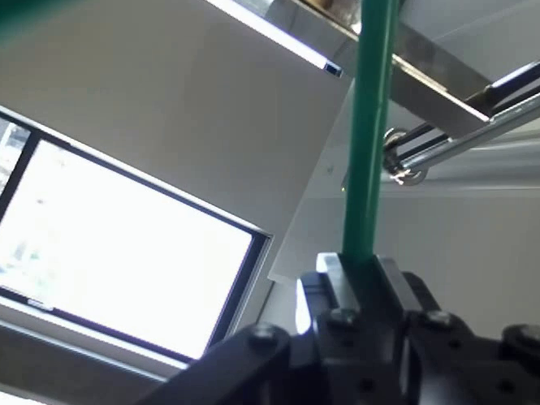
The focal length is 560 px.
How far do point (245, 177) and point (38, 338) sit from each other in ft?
5.206

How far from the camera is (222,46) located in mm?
3595

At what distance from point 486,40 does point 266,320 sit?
2.237m

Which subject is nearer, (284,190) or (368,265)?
(368,265)

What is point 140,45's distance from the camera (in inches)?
134.77

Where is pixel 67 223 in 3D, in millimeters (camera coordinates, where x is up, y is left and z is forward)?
(-134, 1277, 3457)

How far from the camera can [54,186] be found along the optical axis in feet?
11.266

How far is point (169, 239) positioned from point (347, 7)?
137.32 inches

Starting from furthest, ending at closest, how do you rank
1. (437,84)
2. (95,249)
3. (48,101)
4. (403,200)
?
(95,249), (48,101), (403,200), (437,84)

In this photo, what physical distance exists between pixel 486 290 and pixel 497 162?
0.389 meters

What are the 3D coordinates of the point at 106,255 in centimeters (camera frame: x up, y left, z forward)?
(-34.1, 105.2, 353.0)

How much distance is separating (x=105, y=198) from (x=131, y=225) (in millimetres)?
235

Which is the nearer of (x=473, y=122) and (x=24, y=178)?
(x=473, y=122)

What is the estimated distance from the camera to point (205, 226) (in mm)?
3739

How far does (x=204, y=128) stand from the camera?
355.4cm

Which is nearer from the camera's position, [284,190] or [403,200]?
[403,200]

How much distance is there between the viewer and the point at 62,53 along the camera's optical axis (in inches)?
129.09

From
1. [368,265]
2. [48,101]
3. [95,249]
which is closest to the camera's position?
[368,265]

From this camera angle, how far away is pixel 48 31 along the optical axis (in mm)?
3256

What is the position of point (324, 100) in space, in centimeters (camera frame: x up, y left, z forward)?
(69.4, -36.7, 382.8)

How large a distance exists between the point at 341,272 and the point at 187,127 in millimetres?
3440

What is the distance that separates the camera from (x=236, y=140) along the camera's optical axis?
362.4 cm

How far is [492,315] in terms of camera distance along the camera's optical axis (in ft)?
4.305
